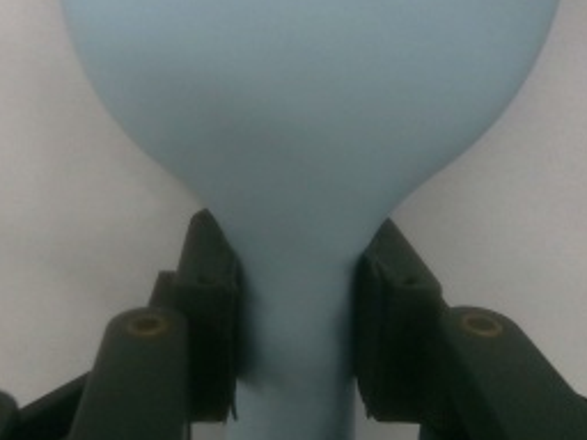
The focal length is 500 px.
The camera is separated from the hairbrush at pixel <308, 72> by 2.7 inches.
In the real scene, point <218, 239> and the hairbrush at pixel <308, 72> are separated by 1.3 inches, point to point.
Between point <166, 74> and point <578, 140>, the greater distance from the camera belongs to point <578, 140>.
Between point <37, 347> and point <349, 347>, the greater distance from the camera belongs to point <37, 347>.
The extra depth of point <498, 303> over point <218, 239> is 1.4 inches.
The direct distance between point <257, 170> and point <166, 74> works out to 0.8 inches.
